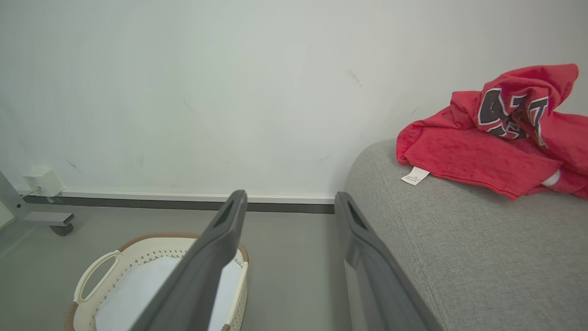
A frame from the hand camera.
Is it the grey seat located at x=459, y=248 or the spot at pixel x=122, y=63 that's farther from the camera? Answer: spot at pixel x=122, y=63
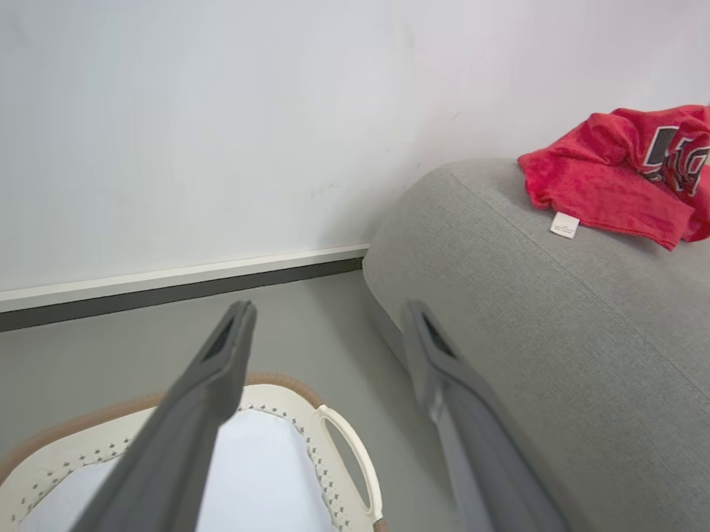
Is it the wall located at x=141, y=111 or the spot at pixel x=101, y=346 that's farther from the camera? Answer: spot at pixel x=101, y=346
